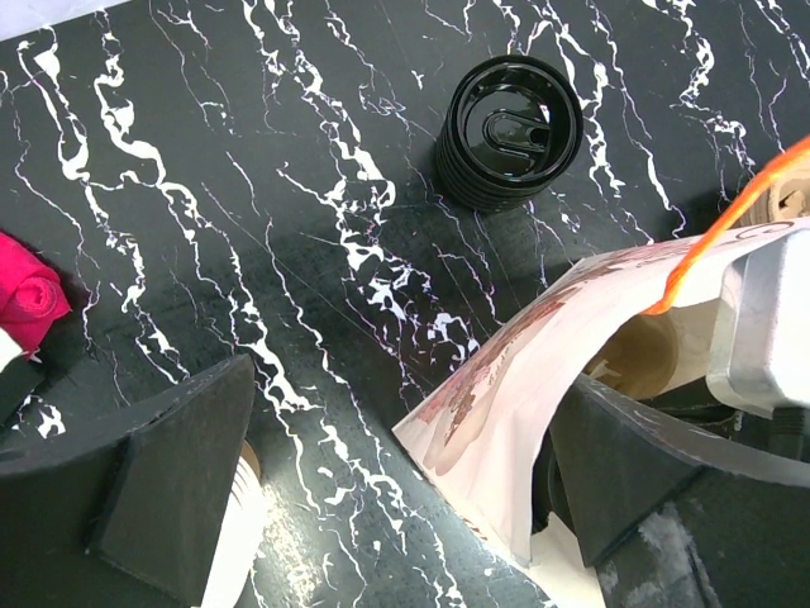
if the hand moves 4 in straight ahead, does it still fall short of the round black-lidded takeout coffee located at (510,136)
Yes
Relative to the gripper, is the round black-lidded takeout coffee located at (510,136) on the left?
No
